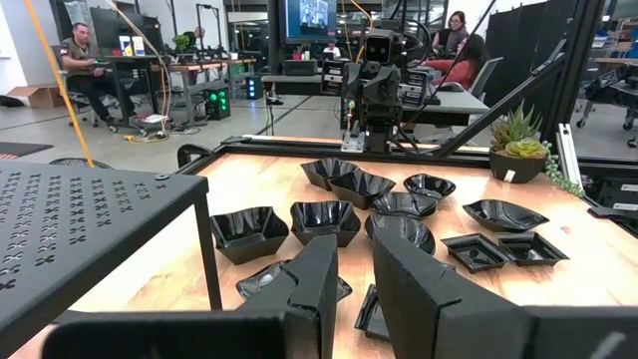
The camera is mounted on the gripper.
Camera-to-spot at pixel (165, 131) range? Use meters.
Approximately 4.15 m.
Camera-to-spot at pixel (208, 134) range? Use meters.
Approximately 4.09 m.
Camera-to-spot at pixel (158, 168) range? Use meters.
Approximately 3.06 m.
Camera-to-spot at pixel (129, 126) range? Use meters.
Approximately 4.18 m.
Camera-to-spot at pixel (473, 257) range? Use meters.
Approximately 0.39 m.
